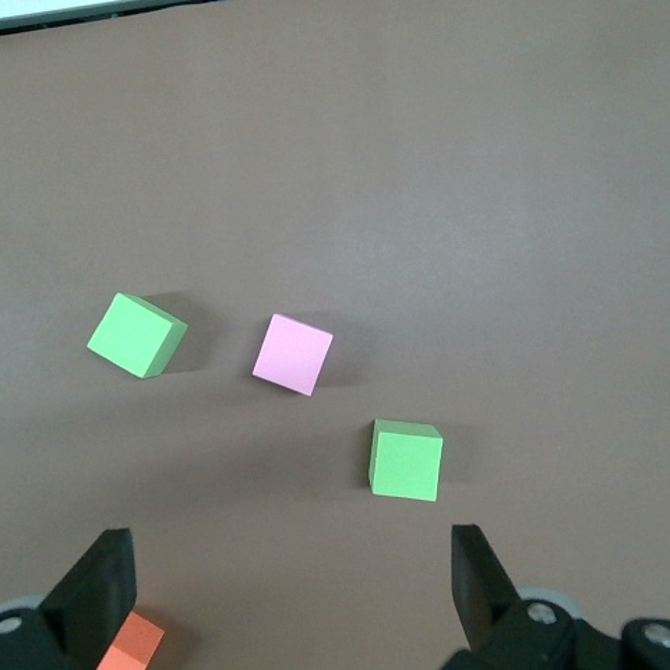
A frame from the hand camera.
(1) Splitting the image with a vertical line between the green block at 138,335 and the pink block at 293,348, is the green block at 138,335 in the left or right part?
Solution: left
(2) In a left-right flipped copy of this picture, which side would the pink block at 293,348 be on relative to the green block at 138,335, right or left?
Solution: left
